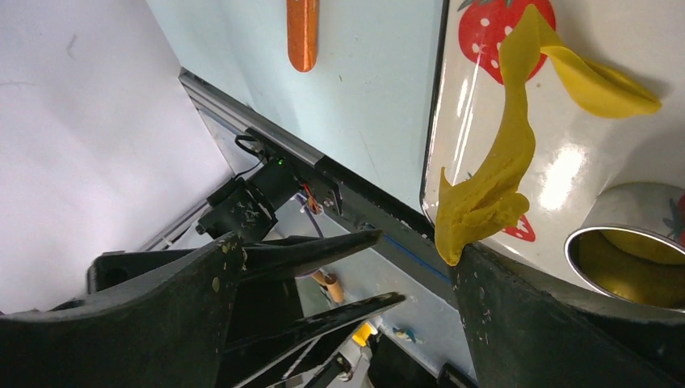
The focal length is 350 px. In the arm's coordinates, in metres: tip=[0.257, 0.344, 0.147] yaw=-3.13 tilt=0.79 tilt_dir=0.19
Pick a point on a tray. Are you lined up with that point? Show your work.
Tray: pixel (598, 153)
Where the gripper would land if lowered vertically: (500, 91)
Gap right in the image ~ 0.060 m
Gap up in the image ~ -0.007 m
Image right, in the arm's axes = (cos(yaw), sin(yaw)) = (cos(-3.13), sin(-3.13)) = (-1.000, -0.012)
Image up, in the arm's axes = (-sin(yaw), cos(yaw)) = (0.012, -1.000)
Move = gap right * image right + gap up * image up = 0.060 * (-1.000, -0.012) + (-0.007) * (0.012, -1.000) = (-0.060, 0.006) m
Goal = tip + move = (0.257, 0.344) + (-0.060, 0.006) = (0.197, 0.350) m
Length of the move = sqrt((-0.060)**2 + 0.006**2) = 0.060 m
Lined up (within 0.02 m)? 0.060 >= 0.02, so no
